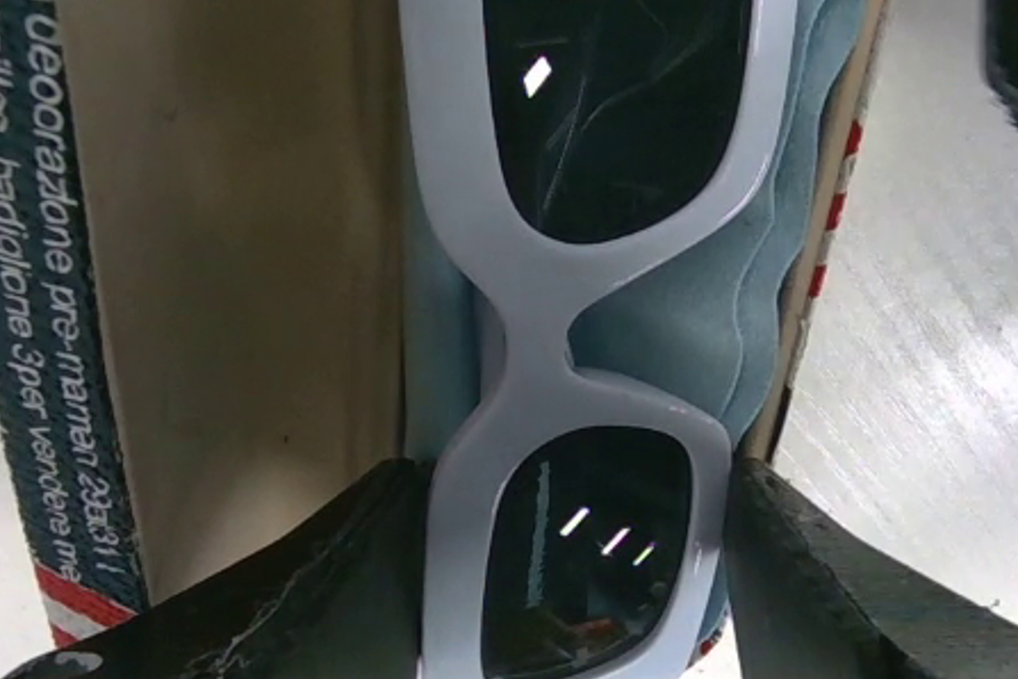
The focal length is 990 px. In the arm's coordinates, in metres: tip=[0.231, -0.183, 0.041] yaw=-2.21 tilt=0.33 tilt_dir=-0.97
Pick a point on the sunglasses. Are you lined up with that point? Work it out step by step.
Sunglasses: pixel (613, 30)
Where the gripper would land: (579, 487)
Gap right in the picture ≈ 0.004 m
Gap up in the picture ≈ 0.069 m
Picture right, in the arm's axes = (cos(yaw), sin(yaw)) = (cos(-2.21), sin(-2.21)) = (-0.597, -0.803)
Picture up, in the arm's axes = (-sin(yaw), cos(yaw)) = (0.803, -0.597)
Move = gap right * picture right + gap up * picture up = 0.004 * (-0.597, -0.803) + 0.069 * (0.803, -0.597) = (0.053, -0.044) m
Goal = tip + move = (0.231, -0.183) + (0.053, -0.044) = (0.284, -0.227) m
Distance to move = sqrt(0.053^2 + (-0.044)^2) = 0.069 m
Lined up (within 0.02 m)? 0.069 >= 0.02, so no
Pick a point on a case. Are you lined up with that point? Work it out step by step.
Case: pixel (222, 144)
Where the gripper would land: (579, 487)
Gap right in the picture ≈ -0.039 m
Gap up in the picture ≈ 0.059 m
Picture right, in the arm's axes = (cos(yaw), sin(yaw)) = (cos(-2.21), sin(-2.21)) = (-0.597, -0.803)
Picture up, in the arm's axes = (-sin(yaw), cos(yaw)) = (0.803, -0.597)
Move = gap right * picture right + gap up * picture up = -0.039 * (-0.597, -0.803) + 0.059 * (0.803, -0.597) = (0.071, -0.004) m
Goal = tip + move = (0.231, -0.183) + (0.071, -0.004) = (0.302, -0.187) m
Distance to move = sqrt(0.071^2 + (-0.004)^2) = 0.071 m
Lined up (within 0.02 m)? 0.071 >= 0.02, so no
